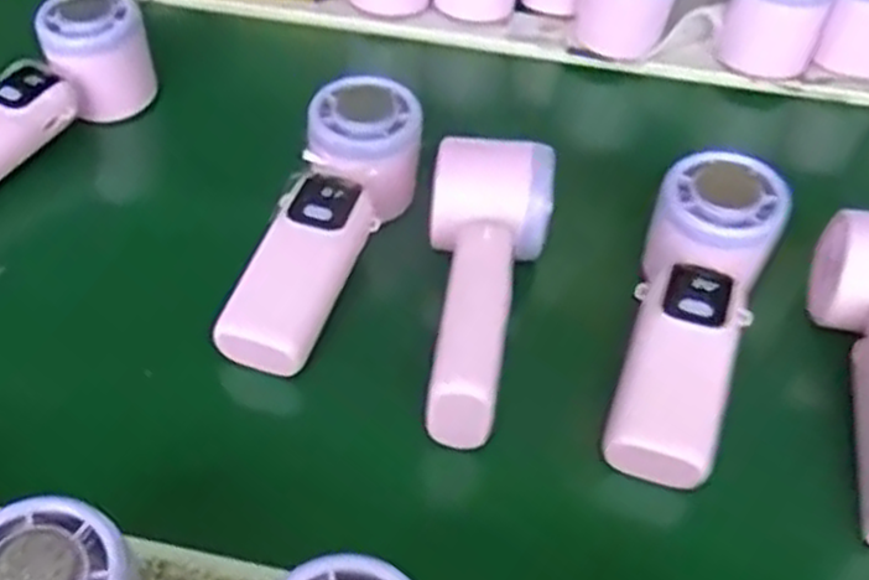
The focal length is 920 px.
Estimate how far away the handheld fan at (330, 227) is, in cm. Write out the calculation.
Opposite edges: (389, 78), (263, 372)
True size ≈ 15.4 cm
Apparent size = sqrt((389 - 263)^2 + (372 - 78)^2) = 320 px
Depth = focal length * true size / apparent size = 920 * 15.4 / 320 = 44.3 cm
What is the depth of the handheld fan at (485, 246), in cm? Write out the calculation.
Opposite edges: (495, 140), (474, 449)
True size ≈ 14.1 cm
Apparent size = sqrt((495 - 474)^2 + (449 - 140)^2) = 310 px
Depth = focal length * true size / apparent size = 920 * 14.1 / 310 = 41.8 cm
